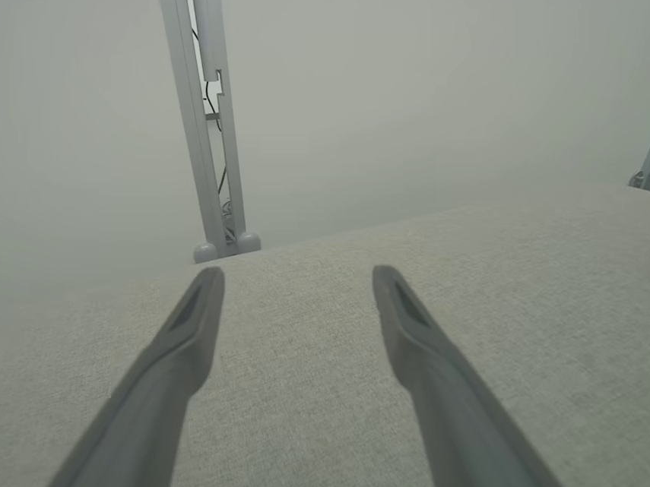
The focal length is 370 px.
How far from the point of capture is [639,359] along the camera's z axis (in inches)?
8.59

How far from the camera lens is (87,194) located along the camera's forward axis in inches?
20.14

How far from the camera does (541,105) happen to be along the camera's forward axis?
2.403ft

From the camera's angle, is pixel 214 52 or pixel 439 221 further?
pixel 214 52

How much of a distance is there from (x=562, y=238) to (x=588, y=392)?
0.650ft

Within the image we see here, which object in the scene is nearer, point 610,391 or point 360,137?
point 610,391

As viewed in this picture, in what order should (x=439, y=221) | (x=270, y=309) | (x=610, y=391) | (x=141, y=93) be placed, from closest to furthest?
(x=610, y=391), (x=270, y=309), (x=439, y=221), (x=141, y=93)

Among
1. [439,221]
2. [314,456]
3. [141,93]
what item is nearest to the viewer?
[314,456]

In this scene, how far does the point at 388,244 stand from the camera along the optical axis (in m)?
0.354

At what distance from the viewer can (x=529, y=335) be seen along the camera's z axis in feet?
0.773

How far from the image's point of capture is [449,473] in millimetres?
61

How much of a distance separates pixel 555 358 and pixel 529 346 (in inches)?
0.57

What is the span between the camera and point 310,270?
0.316m

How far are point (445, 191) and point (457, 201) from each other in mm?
41

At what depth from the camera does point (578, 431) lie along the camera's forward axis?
0.179m

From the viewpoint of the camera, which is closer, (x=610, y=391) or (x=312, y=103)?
(x=610, y=391)

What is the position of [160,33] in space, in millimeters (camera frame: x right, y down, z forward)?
(-207, -266, 460)

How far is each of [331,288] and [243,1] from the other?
16.53 inches

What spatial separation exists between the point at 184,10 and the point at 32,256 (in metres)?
0.407

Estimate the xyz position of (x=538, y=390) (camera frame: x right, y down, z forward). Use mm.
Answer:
(113, 78, 199)

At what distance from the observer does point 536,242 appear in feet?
1.142

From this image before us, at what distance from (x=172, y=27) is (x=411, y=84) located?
372 mm

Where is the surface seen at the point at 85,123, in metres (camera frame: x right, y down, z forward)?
(-0.314, -0.158, 0.471)
